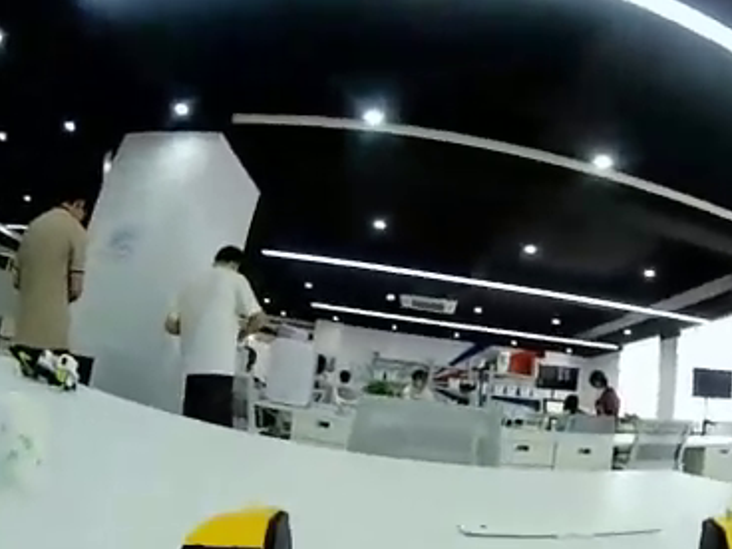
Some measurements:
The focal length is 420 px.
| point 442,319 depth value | 512.1 cm |
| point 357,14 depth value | 239.7 cm |
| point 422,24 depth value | 237.0 cm |
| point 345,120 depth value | 330.6 cm |
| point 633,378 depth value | 447.0 cm |
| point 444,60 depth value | 261.2 cm |
